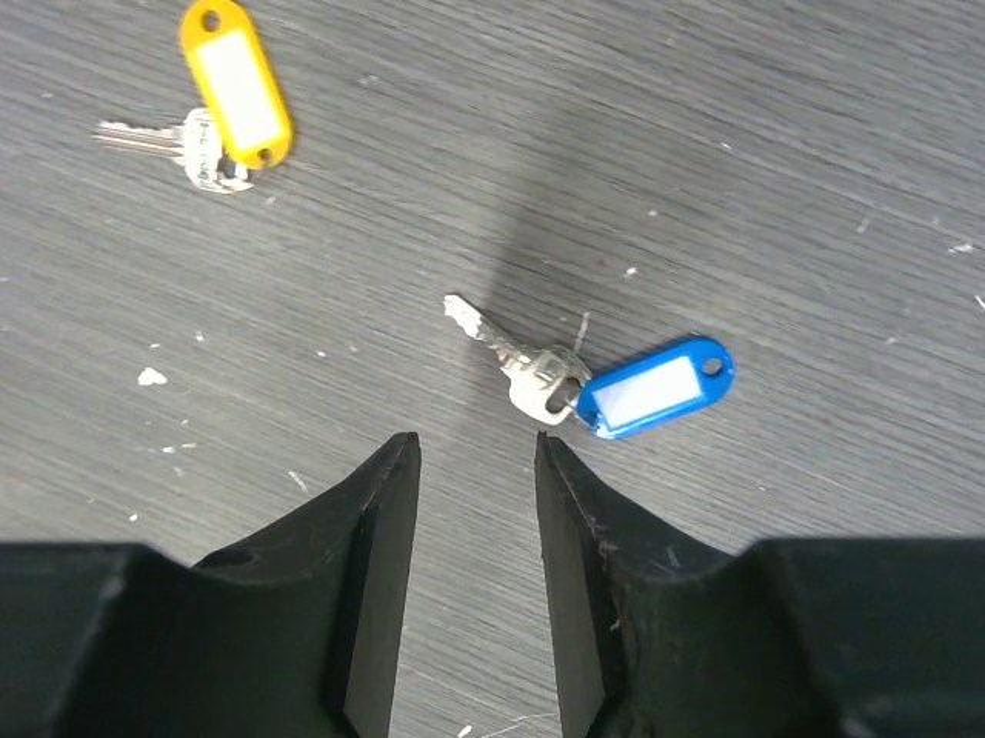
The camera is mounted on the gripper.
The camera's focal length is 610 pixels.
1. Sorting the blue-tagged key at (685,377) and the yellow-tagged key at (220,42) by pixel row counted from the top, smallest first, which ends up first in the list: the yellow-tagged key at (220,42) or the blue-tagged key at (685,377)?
The yellow-tagged key.
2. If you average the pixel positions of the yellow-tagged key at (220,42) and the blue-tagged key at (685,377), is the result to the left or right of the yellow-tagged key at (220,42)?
Right.
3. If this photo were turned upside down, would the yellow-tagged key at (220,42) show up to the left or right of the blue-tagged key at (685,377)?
Right.
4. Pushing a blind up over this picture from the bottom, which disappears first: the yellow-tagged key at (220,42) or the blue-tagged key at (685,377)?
The blue-tagged key.
